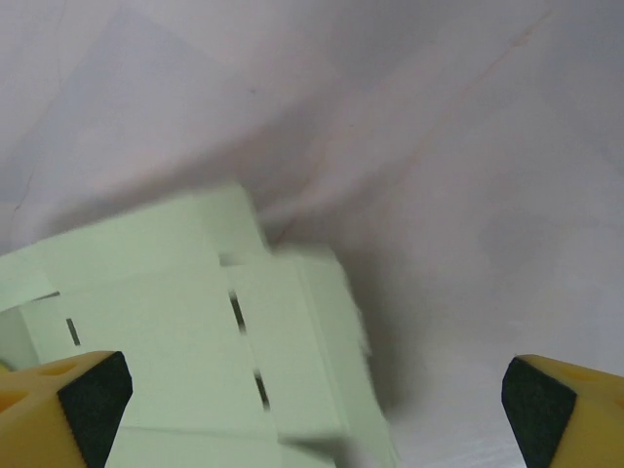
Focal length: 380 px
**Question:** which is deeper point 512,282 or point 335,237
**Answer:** point 335,237

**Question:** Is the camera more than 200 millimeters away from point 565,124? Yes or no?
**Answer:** no

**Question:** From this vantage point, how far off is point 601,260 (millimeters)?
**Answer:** 143 millimeters

